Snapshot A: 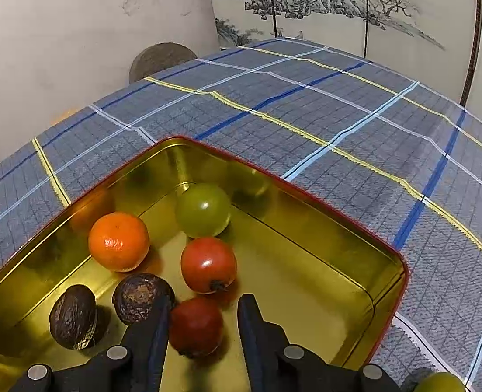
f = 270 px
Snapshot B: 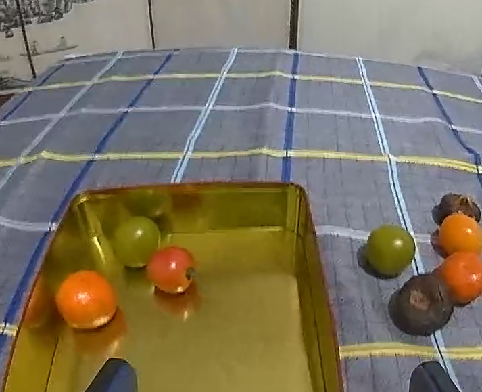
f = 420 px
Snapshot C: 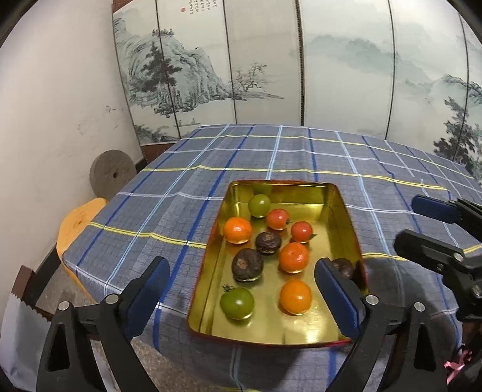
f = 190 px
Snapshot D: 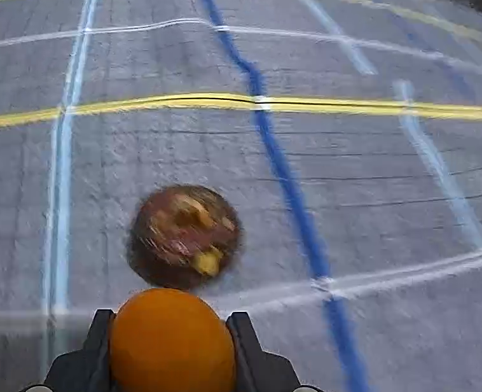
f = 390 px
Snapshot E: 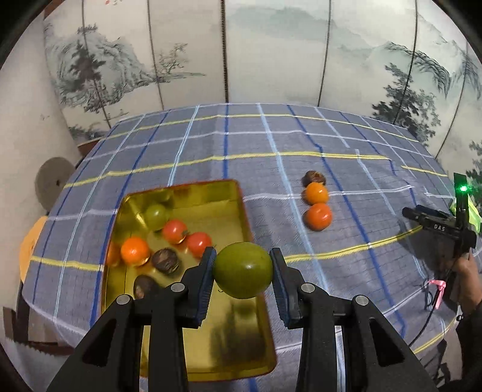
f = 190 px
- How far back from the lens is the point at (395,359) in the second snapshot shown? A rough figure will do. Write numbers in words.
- twenty-three centimetres
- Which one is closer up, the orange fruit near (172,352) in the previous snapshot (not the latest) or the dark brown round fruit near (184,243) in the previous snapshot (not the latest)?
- the orange fruit
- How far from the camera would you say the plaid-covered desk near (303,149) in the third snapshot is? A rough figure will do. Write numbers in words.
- fifty centimetres
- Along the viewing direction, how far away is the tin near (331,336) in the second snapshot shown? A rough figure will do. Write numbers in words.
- twenty-one centimetres
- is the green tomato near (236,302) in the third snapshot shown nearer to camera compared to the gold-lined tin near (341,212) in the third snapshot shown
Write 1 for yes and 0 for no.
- 1
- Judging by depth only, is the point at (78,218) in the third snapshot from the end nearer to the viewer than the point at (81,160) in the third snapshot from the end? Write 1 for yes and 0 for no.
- 1
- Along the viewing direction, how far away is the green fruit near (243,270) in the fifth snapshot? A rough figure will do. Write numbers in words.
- ten centimetres
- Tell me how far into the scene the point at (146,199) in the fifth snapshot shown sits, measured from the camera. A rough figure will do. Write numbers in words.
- twenty-five centimetres
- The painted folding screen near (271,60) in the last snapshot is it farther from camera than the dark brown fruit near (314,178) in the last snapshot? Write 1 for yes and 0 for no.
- 1
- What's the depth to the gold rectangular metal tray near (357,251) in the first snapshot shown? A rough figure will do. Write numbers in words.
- thirteen centimetres
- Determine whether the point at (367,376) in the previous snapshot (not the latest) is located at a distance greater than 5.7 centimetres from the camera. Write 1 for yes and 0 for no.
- 1
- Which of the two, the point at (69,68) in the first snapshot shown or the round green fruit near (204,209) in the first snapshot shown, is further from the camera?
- the point at (69,68) in the first snapshot shown
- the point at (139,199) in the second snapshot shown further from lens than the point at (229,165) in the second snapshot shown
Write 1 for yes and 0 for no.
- 0
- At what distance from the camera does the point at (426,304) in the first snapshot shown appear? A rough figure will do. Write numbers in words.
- fourteen centimetres
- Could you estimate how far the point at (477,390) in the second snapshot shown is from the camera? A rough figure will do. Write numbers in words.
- twenty-one centimetres
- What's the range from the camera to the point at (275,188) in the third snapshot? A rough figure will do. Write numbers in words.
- thirty-one centimetres
